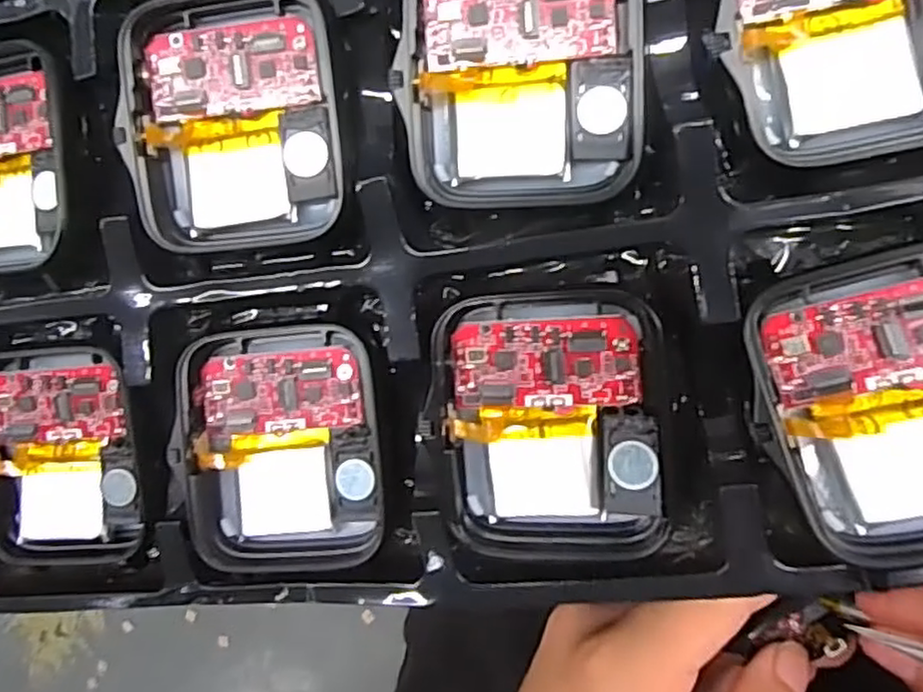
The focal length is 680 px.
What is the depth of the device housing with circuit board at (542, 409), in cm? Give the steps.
Opposite edges: (542, 294), (542, 559)
Real size ≈ 4.3 cm
Size in pixels = 559 − 294 = 265 px
Distance = focal length × real size / size in pixels = 680 × 4.3 / 265 = 11.0 cm
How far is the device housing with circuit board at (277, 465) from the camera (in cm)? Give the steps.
Opposite edges: (278, 326), (278, 572)
Real size ≈ 4.5 cm
Size in pixels = 572 − 326 = 246 px
Distance = focal length × real size / size in pixels = 680 × 4.5 / 246 = 12.4 cm
